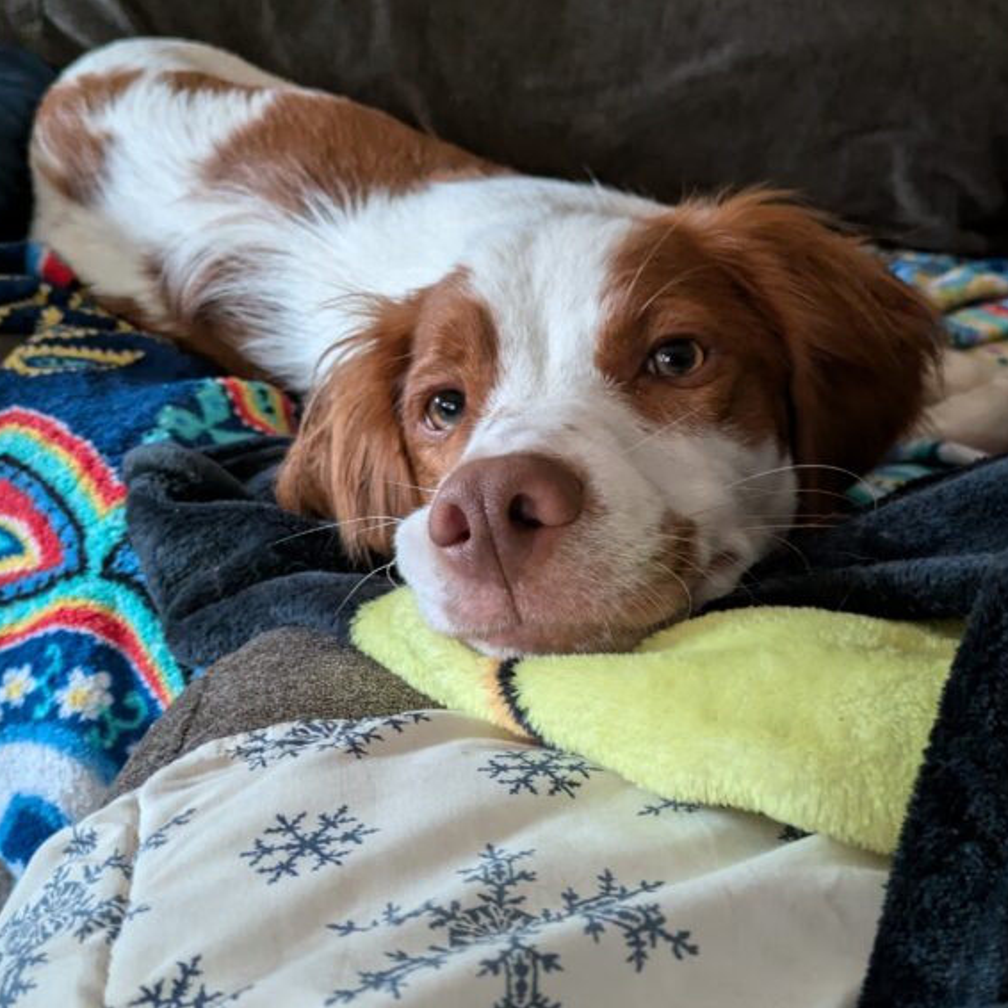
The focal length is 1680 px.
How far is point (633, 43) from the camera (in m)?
1.18
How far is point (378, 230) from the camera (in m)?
1.02
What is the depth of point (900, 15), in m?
1.17
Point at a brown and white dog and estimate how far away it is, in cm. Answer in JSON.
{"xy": [503, 346], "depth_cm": 76.4}
